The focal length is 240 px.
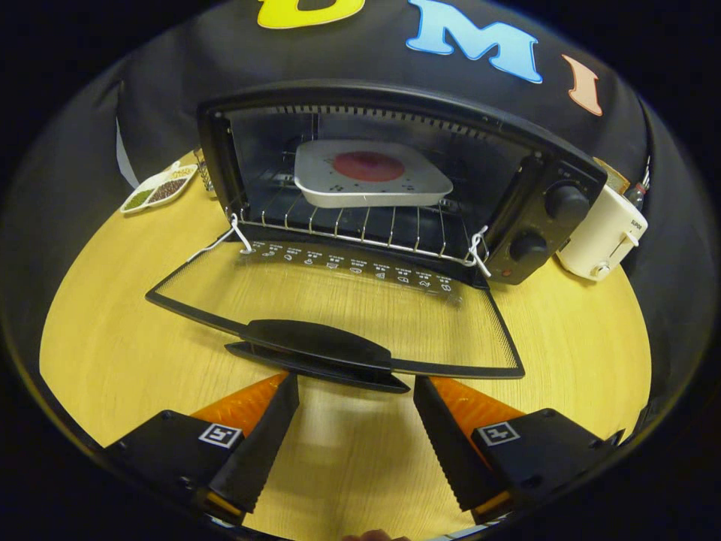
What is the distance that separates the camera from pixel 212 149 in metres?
0.15

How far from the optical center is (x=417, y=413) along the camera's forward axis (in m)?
0.14

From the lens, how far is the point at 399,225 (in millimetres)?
220

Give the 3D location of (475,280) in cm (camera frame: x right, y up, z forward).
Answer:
(10.6, -1.0, 20.4)

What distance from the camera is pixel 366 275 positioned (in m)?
0.23

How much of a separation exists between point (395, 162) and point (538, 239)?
183 millimetres

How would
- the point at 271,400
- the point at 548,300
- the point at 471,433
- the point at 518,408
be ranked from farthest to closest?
the point at 548,300 → the point at 518,408 → the point at 271,400 → the point at 471,433

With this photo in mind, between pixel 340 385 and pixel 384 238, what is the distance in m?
0.14

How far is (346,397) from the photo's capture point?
0.492ft

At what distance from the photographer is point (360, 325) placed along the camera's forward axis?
0.632 feet

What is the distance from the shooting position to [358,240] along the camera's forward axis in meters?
0.22

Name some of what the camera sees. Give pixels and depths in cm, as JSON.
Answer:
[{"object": "tray", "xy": [369, 176], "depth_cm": 22.7}, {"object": "lowered door", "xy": [331, 293], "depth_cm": 21.4}, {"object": "black toaster oven", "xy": [399, 180], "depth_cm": 22.7}]

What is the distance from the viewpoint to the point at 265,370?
157 millimetres

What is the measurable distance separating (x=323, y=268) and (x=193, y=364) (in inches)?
6.27

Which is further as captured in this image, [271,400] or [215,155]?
[215,155]

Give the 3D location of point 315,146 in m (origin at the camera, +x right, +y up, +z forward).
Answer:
(-0.056, 0.181, 0.265)

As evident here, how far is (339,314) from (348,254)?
0.07 m

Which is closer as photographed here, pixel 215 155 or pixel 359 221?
pixel 215 155
